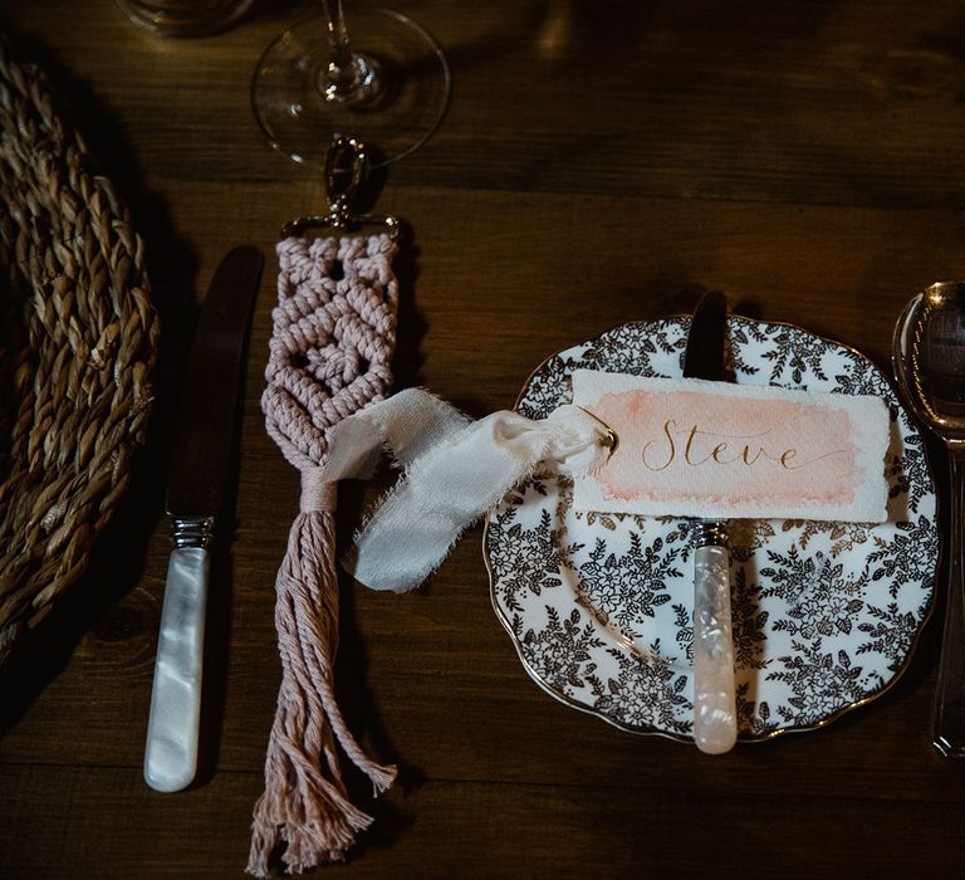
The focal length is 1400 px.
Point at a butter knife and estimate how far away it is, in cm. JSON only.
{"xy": [197, 513], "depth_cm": 50.4}
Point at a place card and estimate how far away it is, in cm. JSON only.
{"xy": [734, 450], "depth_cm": 50.4}
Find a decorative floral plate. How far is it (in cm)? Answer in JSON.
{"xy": [778, 570], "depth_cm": 49.5}
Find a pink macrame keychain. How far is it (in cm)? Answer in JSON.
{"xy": [298, 420], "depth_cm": 50.8}
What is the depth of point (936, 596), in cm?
48.8
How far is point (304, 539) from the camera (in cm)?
49.8
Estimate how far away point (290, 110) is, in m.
0.58
